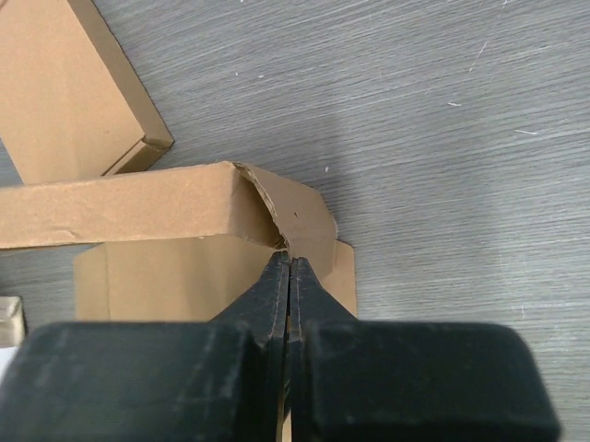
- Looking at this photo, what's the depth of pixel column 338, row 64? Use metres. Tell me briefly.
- The depth of pixel column 338, row 64 is 0.261 metres.
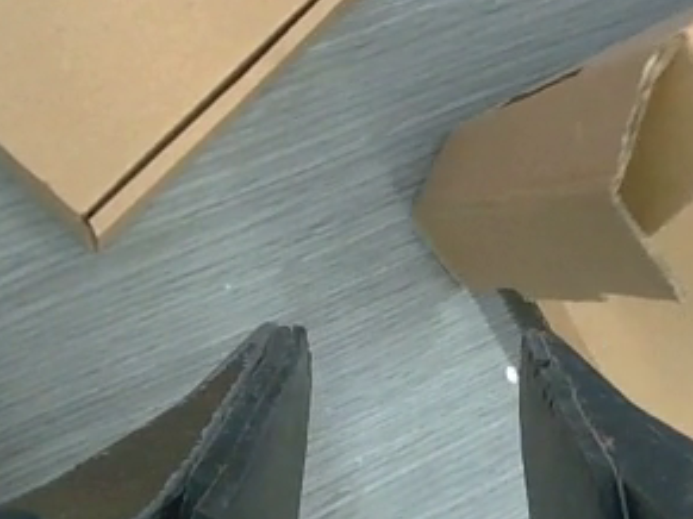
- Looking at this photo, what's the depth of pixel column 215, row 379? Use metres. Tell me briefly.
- The depth of pixel column 215, row 379 is 0.124 metres.
